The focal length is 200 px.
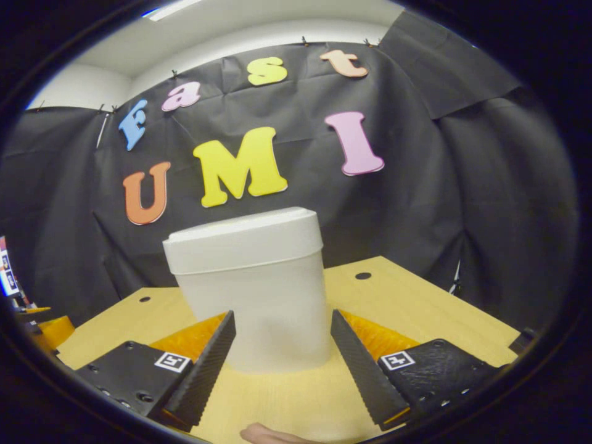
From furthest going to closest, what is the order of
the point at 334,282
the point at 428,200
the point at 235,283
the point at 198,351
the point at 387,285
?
the point at 428,200, the point at 334,282, the point at 387,285, the point at 235,283, the point at 198,351

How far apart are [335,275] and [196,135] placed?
86.8 centimetres

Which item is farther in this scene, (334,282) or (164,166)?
(164,166)

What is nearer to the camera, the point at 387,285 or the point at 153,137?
the point at 387,285

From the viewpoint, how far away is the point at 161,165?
2.331 feet

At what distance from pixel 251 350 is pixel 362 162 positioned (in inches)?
28.20

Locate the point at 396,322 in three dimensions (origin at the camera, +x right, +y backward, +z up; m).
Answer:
(0.220, -0.330, -0.241)

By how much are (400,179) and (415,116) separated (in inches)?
14.33

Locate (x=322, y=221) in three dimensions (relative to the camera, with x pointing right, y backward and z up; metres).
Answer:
(0.099, -0.717, 0.004)

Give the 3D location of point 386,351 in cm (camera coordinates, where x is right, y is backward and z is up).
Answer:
(5.2, -7.7, -8.0)

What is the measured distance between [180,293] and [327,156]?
0.835 metres

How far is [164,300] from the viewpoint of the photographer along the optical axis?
1.873 ft

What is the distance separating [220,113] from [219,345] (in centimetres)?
93.2

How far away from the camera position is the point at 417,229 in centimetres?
69.9

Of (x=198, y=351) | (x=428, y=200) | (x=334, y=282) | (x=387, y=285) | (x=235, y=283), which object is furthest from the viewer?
(x=428, y=200)

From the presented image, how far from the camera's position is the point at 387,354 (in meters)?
0.074

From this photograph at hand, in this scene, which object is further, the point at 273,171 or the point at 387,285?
the point at 273,171

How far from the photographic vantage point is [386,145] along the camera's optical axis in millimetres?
676

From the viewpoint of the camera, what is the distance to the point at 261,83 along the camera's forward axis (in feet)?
2.305

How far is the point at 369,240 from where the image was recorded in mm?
736

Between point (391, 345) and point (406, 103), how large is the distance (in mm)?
988

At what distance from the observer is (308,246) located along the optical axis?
0.206 metres

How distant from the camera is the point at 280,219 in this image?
197mm
